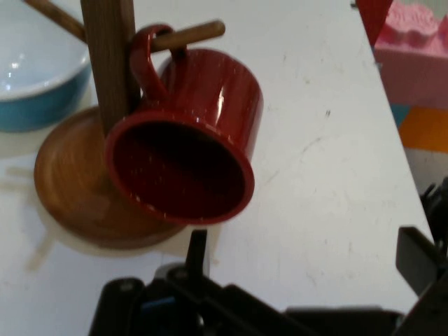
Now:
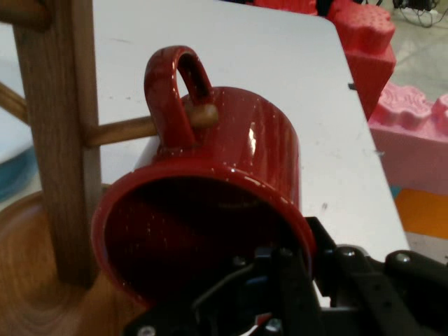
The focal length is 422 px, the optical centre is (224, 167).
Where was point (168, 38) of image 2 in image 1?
out of view
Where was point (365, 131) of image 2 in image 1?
[365, 46]
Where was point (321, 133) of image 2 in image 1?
[323, 50]
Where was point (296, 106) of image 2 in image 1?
[300, 27]
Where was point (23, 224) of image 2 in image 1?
[77, 134]
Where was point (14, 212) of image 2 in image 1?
[69, 125]
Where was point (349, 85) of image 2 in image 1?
[351, 5]
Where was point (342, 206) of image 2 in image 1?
[340, 112]
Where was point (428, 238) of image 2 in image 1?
[438, 154]
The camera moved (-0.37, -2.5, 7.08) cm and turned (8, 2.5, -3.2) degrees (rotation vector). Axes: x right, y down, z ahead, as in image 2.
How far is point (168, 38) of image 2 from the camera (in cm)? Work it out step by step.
Match in image 1: out of view, so can't triangulate
Depth by eye ≈ 57.3 cm
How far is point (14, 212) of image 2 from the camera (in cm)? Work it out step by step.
Match in image 1: (69, 125)
Lens distortion: small
Without the rotation = (69, 125) rotated by (-8, -2.5, 3.2) degrees = (50, 175)
Parallax in y = 175 − 212 = -37 px
Pixels from centre = 175 − 167 = 8 px
Depth = (focal length × move down − pixels from centre × move ahead) ÷ parallax = (422 × (-2.5) − 8 × 7.08) ÷ (-37) = (-1055 − 56.64) ÷ (-37) = -1111.64 ÷ (-37) = 30.0 cm
